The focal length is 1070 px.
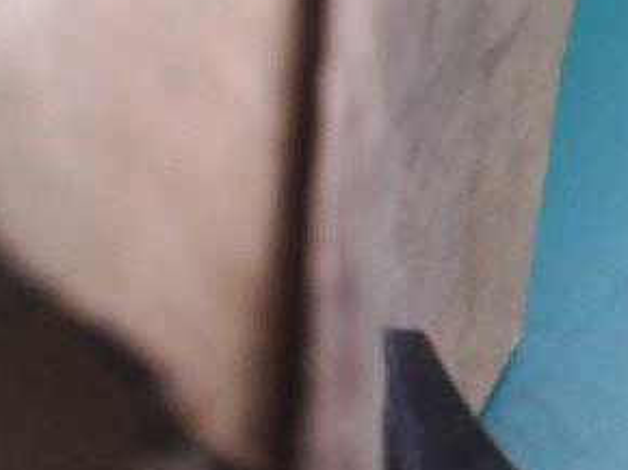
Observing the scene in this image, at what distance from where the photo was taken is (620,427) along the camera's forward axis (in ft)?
0.755

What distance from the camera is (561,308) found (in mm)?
244

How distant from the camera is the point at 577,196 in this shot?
0.257 m

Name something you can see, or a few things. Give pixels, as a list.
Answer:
- board (468, 44)

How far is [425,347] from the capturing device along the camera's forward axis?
0.114m

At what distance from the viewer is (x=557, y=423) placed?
0.760 feet

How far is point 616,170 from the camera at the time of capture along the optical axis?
259mm
